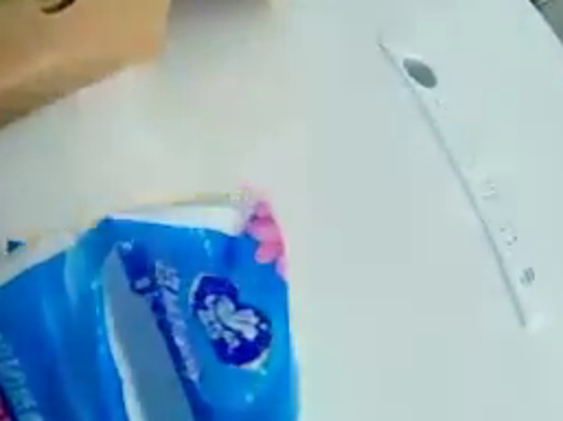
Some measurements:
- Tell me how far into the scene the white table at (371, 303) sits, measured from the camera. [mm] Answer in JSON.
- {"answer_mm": 283}
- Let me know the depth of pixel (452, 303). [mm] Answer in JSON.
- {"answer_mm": 316}
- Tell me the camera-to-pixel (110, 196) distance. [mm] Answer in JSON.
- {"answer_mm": 238}
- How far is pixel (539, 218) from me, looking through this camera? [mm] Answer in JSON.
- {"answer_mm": 424}
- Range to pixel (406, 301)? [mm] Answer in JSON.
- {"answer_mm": 296}
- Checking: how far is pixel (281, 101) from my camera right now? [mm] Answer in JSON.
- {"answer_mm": 326}
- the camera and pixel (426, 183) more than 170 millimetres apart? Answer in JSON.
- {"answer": true}
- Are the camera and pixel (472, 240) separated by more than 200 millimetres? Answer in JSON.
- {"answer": true}
